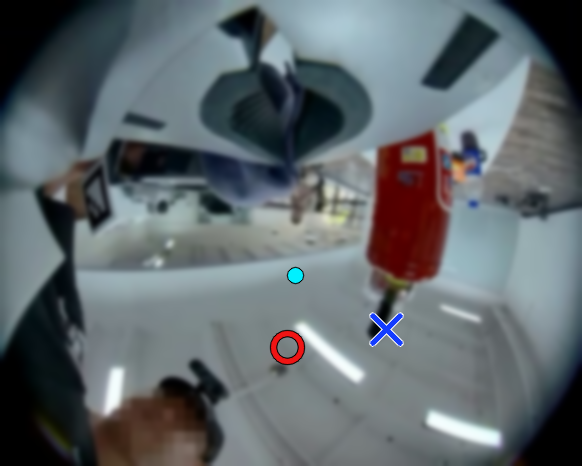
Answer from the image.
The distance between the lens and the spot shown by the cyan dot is 3.48 m.
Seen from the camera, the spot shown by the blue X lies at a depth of 2.75 m.
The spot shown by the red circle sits 2.32 m from the camera.
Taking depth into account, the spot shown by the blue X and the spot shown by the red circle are 2.66 m apart.
